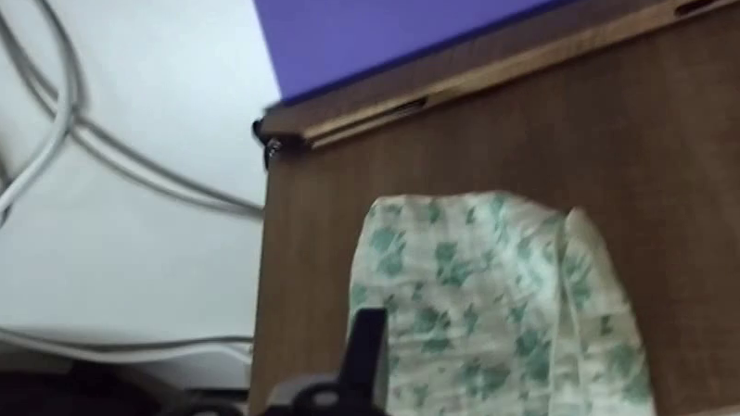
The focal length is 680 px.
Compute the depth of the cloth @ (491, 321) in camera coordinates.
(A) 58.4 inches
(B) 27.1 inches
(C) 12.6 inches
(C) 12.6 inches
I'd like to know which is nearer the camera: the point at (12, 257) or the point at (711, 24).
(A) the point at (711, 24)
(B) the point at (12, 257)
(A) the point at (711, 24)
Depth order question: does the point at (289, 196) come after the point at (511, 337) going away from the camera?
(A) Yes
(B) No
(A) Yes
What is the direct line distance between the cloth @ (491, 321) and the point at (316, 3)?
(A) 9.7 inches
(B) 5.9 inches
(A) 9.7 inches
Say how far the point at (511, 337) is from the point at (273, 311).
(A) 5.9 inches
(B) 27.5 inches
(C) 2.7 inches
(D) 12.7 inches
(A) 5.9 inches
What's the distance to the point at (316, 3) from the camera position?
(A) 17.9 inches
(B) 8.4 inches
(A) 17.9 inches
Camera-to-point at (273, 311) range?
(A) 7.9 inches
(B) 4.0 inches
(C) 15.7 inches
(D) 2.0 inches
(C) 15.7 inches
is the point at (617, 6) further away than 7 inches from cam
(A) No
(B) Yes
(B) Yes
